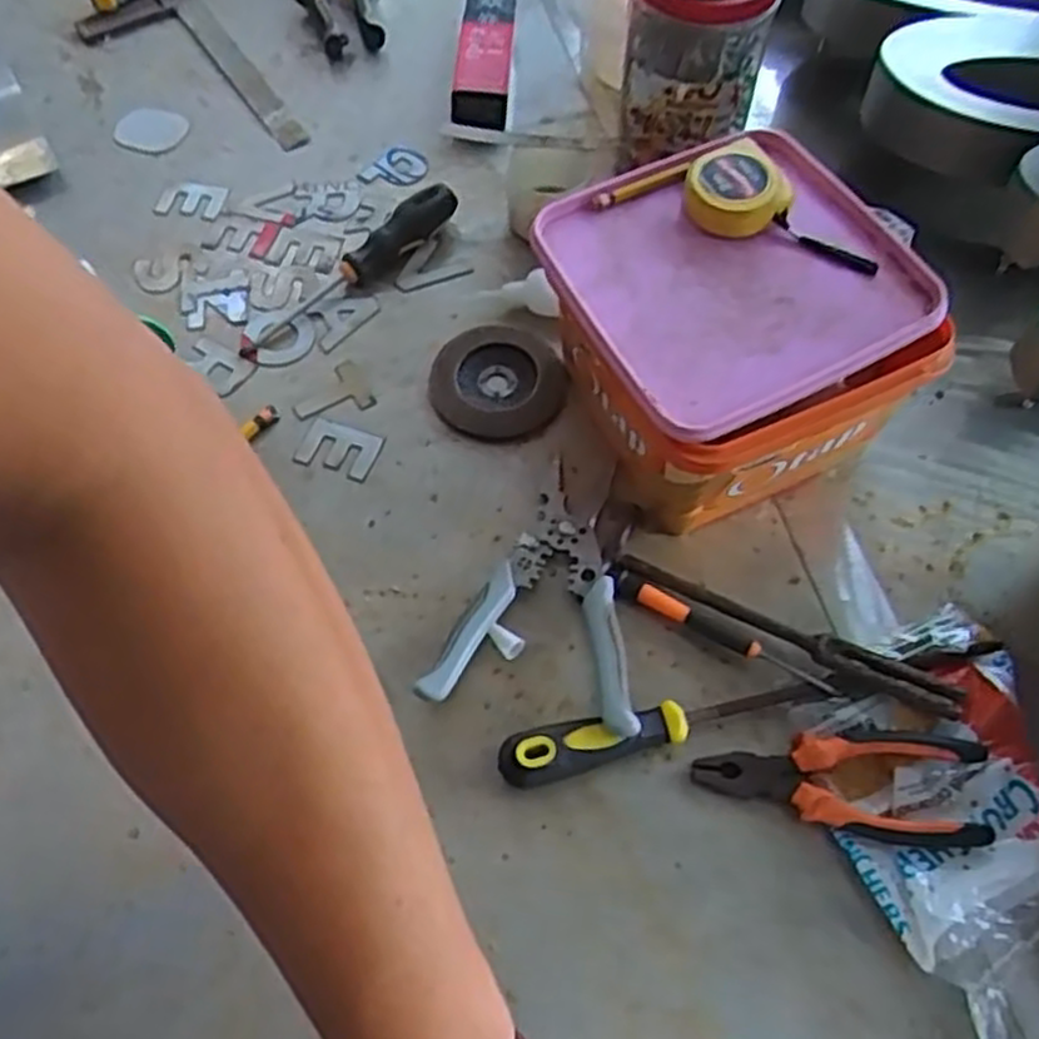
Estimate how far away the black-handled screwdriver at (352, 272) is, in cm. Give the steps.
Edge pixels: (250, 360), (451, 188)
True size across the view ≈ 19.9 cm
Size in the image = √((451 - 250)² + (360 - 188)²) = 265 px
Focal length ≈ 920 px
Distance from the camera = focal length × true size / size in the image = 920 × 19.9 / 265 = 69.1 cm
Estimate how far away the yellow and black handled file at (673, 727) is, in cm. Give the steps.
Edge pixels: (498, 766), (807, 684)
True size across the view ≈ 18.4 cm
Size in the image = √((807 - 498)² + (766 - 684)²) = 320 px
Distance from the camera = focal length × true size / size in the image = 920 × 18.4 / 320 = 52.9 cm
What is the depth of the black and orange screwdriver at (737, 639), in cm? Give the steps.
Edge pixels: (613, 580), (840, 693)
True size across the view ≈ 15.5 cm
Size in the image = √((840 - 613)² + (693 - 580)²) = 254 px
Distance from the camera = focal length × true size / size in the image = 920 × 15.5 / 254 = 56.1 cm
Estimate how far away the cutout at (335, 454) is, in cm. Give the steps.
Edge pixels: (303, 438), (375, 462)
True size across the view ≈ 5.3 cm
Size in the image = √((375 - 303)² + (462 - 438)²) = 76 px
Distance from the camera = focal length × true size / size in the image = 920 × 5.3 / 76 = 64.2 cm
